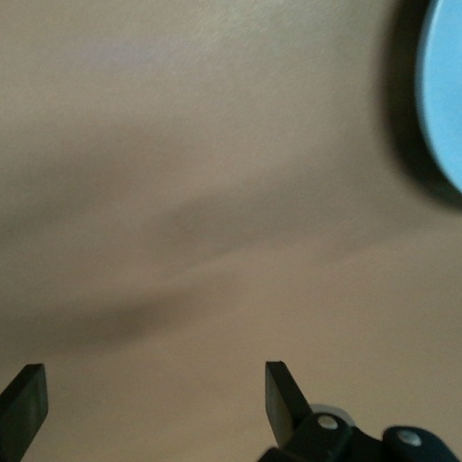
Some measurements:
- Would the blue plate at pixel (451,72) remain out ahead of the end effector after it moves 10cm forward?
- No
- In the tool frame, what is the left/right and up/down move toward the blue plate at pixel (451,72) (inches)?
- The gripper should go 6.5in to the right and 5.7in up.
